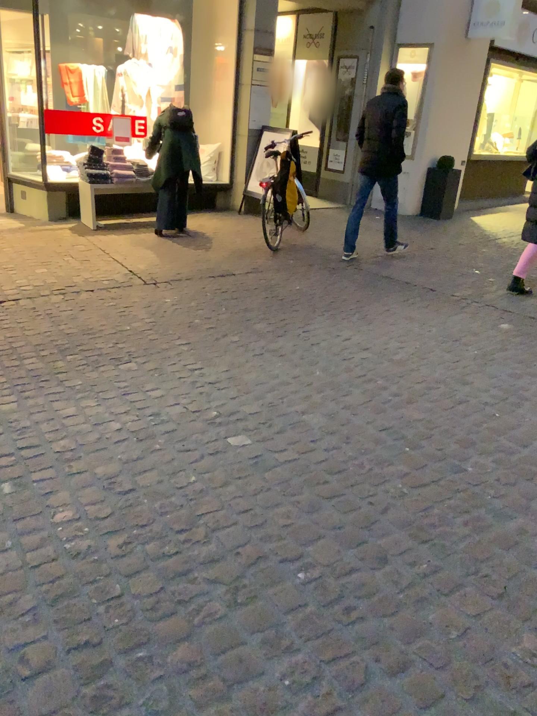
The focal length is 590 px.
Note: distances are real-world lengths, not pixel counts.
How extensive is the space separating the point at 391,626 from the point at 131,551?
2.66 ft

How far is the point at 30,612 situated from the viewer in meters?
1.60

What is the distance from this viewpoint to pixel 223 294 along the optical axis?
188 inches

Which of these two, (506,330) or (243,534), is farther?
(506,330)

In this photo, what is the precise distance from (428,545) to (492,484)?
51 centimetres

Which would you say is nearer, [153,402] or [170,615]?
[170,615]

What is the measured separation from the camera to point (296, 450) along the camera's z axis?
249 cm

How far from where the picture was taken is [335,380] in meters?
3.22

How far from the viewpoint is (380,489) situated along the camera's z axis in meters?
2.23

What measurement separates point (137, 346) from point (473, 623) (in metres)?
2.55

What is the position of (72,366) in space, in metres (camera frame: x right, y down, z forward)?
(-1.09, 0.09, 3.31)

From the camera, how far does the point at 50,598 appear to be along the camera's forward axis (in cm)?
165

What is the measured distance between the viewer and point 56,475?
2252 mm

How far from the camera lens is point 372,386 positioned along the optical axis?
3.16 m

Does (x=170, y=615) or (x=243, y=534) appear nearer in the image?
(x=170, y=615)

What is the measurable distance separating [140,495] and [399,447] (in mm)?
1112

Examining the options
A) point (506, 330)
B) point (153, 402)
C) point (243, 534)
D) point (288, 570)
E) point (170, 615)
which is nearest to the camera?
point (170, 615)

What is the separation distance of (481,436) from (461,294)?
2.53m

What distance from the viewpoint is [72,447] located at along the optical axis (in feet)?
8.05

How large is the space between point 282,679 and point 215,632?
218 mm

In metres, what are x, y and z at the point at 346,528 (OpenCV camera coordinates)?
(0.27, 0.60, 1.99)

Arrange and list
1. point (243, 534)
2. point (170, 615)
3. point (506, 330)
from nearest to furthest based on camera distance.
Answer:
point (170, 615) → point (243, 534) → point (506, 330)

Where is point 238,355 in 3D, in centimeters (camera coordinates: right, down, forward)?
(-18, 3, 354)
